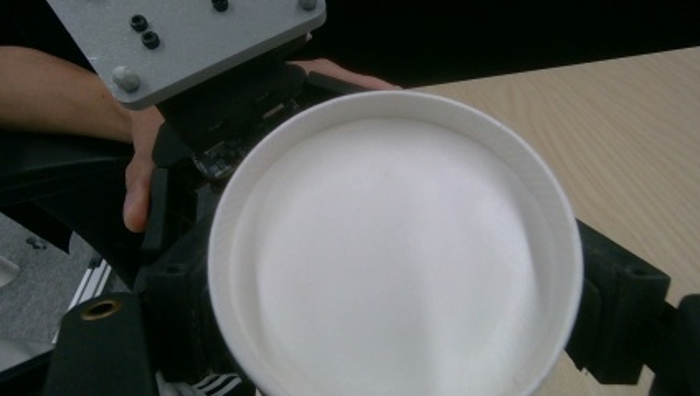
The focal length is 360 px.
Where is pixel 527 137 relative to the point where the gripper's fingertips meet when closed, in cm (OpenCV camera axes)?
(16.2, -6.4, 23.1)

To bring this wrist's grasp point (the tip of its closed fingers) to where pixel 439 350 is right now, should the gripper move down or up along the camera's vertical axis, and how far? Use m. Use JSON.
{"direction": "down", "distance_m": 0.022}

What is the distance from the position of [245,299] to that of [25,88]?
32.9cm

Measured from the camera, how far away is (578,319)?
0.07 m

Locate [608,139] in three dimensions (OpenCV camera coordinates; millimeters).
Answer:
(237, -53, 326)

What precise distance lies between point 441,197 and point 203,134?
9.6 centimetres

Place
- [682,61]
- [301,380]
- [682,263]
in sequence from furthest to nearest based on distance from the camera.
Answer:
[682,61]
[682,263]
[301,380]

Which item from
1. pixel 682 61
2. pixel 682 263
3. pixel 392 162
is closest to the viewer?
pixel 392 162

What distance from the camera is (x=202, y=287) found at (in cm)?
6.8

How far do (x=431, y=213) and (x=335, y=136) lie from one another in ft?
0.10

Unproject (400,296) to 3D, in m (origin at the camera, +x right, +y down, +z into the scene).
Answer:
(0.010, 0.020, 0.071)

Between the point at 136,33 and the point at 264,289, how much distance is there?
0.09 metres

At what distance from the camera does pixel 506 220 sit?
0.08 m

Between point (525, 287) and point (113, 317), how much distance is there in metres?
0.08

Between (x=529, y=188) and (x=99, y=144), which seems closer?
(x=529, y=188)

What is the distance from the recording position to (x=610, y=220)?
276mm

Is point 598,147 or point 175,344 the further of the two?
point 598,147

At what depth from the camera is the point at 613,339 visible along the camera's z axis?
0.07 meters

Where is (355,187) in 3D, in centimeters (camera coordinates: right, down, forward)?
(0.1, -0.2, 8.2)

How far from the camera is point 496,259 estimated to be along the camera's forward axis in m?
0.07

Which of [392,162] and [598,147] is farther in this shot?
[598,147]

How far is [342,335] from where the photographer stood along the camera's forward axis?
6.8cm

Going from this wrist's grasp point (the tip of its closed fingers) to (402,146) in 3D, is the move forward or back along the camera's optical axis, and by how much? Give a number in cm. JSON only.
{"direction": "back", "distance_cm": 2.6}

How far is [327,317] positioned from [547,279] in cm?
4.4

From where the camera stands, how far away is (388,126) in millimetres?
88

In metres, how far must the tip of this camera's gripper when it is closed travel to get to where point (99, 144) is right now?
0.28

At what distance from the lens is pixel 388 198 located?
3.18 inches
